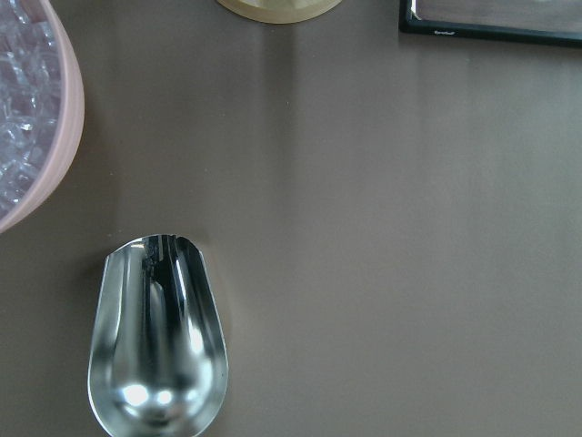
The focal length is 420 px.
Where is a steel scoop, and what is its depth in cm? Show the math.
Location: (158, 364)
Endpoints: (93, 335), (222, 335)
Apparent span = 222 − 93 = 129 px
Actual span ≈ 8.9 cm
Depth = focal length × actual span ÷ apparent span = 420 × 8.9 ÷ 129 = 29.0 cm
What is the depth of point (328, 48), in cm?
32.4
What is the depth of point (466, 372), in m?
0.340
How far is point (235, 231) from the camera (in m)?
0.326
